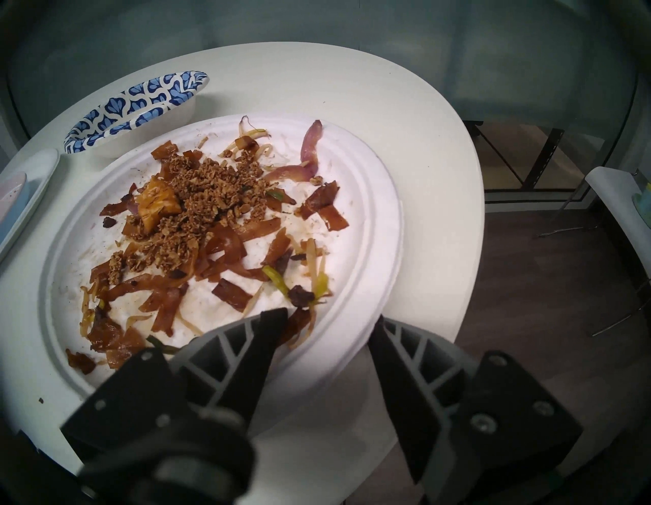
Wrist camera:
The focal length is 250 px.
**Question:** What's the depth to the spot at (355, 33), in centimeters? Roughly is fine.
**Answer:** 62 centimeters

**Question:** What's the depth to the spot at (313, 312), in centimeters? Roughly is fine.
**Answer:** 12 centimeters

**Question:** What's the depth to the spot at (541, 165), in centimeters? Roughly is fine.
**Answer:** 106 centimeters

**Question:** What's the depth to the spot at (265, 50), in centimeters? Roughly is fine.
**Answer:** 47 centimeters

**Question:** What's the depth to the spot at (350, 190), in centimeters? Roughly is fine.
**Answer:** 16 centimeters

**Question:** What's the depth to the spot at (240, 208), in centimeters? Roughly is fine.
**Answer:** 17 centimeters

